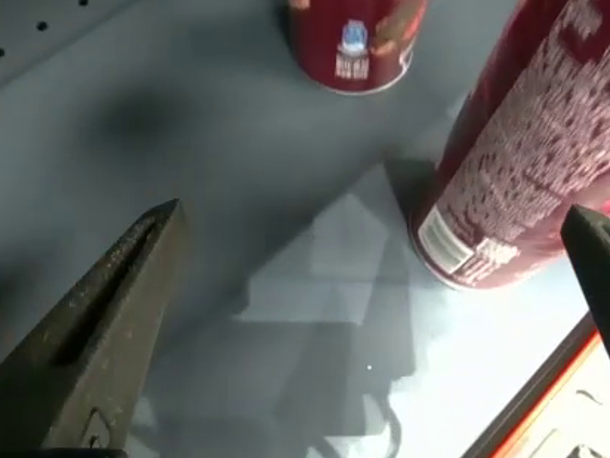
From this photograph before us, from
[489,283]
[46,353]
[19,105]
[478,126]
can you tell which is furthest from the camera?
[19,105]

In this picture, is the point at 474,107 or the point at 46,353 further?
the point at 474,107

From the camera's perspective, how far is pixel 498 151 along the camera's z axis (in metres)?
0.131

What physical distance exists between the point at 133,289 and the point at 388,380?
0.146 metres

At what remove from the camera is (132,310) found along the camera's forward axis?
0.096m

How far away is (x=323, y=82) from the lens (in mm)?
256

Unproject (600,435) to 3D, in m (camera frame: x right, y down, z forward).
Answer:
(0.134, 0.093, 0.204)

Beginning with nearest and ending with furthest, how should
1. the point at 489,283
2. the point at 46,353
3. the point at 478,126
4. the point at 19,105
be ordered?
1. the point at 46,353
2. the point at 478,126
3. the point at 489,283
4. the point at 19,105

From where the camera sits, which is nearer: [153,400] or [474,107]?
[474,107]

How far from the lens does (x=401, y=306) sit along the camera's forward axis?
8.73 inches

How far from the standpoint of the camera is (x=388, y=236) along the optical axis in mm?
233

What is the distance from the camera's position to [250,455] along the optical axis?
0.202 meters

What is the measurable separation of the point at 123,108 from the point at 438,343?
0.196m

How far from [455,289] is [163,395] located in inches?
5.53

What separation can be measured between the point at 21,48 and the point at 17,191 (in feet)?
0.245

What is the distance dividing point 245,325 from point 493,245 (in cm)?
11.5

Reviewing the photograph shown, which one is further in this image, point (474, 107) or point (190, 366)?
point (190, 366)

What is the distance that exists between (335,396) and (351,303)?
4.2 centimetres

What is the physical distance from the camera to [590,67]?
3.58 inches

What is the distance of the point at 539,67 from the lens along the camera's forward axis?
10.4 centimetres

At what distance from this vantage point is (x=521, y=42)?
0.109 metres

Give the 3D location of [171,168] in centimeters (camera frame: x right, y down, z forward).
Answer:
(-6.5, -3.0, 24.5)

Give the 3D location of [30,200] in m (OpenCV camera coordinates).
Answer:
(-0.131, -0.013, 0.239)
